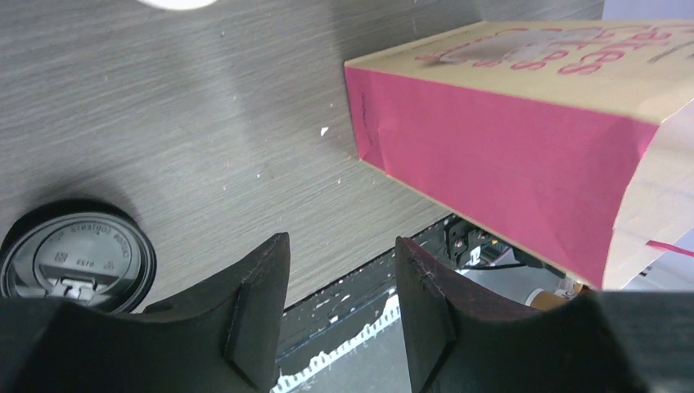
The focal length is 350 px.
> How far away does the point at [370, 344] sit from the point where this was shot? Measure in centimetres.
Around 53.4 centimeters.
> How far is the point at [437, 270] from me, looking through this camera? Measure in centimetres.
Around 10.1 centimeters.
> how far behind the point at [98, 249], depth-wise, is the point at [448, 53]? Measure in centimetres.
Around 5.7 centimeters.
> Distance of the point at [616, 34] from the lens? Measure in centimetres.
Around 25.2 centimeters.
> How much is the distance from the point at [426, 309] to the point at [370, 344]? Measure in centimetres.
Around 48.6 centimeters.
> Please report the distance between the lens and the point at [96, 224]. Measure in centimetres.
Around 25.7 centimeters.
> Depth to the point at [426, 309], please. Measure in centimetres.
Around 8.8 centimeters.
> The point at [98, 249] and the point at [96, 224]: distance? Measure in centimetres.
Around 1.9 centimeters.
